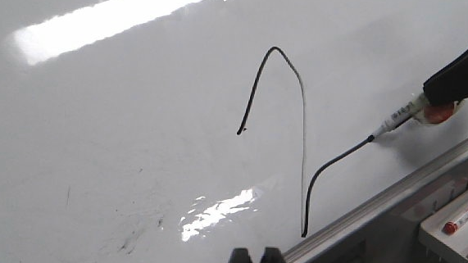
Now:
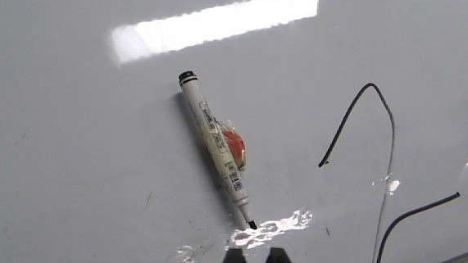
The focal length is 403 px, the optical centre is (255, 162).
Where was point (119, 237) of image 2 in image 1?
[44, 238]
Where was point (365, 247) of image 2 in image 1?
[294, 203]
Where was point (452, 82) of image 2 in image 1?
[349, 36]
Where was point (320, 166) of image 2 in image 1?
[238, 134]
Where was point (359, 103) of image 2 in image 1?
[266, 68]
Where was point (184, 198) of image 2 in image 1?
[107, 188]
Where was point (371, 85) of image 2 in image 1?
[275, 48]
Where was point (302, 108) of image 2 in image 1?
[212, 81]
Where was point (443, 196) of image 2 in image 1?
[357, 143]
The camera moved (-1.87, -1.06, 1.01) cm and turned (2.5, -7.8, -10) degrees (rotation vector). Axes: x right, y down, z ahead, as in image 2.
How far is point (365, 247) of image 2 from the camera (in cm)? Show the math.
Same point in image 1: (294, 203)
Lens distortion: small
With the camera's turn undone = (294, 203) rotated by (-2.5, 7.8, 10) degrees = (341, 233)
Parallax in x = 341 - 365 = -24 px
Pixels from centre = 341 - 255 = 86 px
Depth = (focal length * move right - pixels from centre * move ahead) / parallax = (403 * (-1.87) - 86 * 1.01) / (-24) = (-753.61 - 86.86) / (-24) = -840.47 / (-24) = 35.0 cm
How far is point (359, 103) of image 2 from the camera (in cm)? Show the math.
Same point in image 1: (266, 68)
Lens distortion: small
With the camera's turn undone = (266, 68) rotated by (-2.5, 7.8, 10) degrees = (336, 93)
Parallax in x = 336 - 359 = -23 px
Pixels from centre = 336 - 255 = 81 px
Depth = (focal length * move right - pixels from centre * move ahead) / parallax = (403 * (-1.87) - 81 * 1.01) / (-23) = (-753.61 - 81.81) / (-23) = -835.42 / (-23) = 36.3 cm
